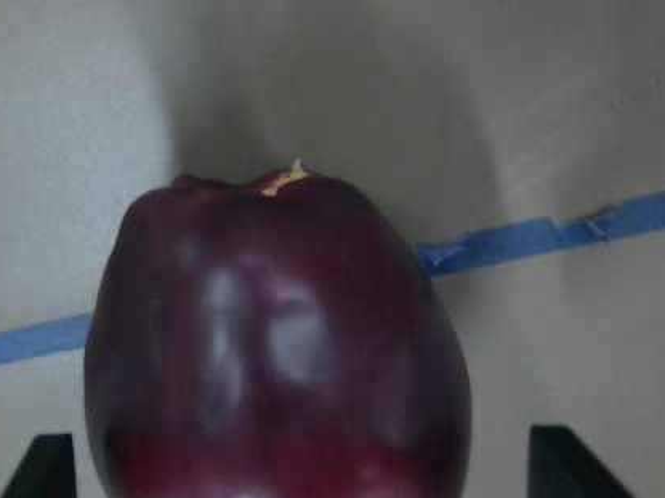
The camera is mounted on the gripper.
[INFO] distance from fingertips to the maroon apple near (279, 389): 0.042 meters
